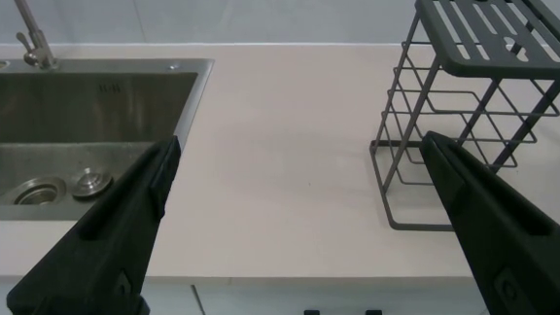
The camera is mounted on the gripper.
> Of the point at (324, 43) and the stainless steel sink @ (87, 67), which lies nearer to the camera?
The stainless steel sink @ (87, 67).
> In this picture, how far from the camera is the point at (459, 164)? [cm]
10.9 cm.
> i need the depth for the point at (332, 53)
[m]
0.712 m.
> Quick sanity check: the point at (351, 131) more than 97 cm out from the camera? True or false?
False.
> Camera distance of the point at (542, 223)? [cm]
8.1 cm.
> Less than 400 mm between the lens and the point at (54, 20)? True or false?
False.
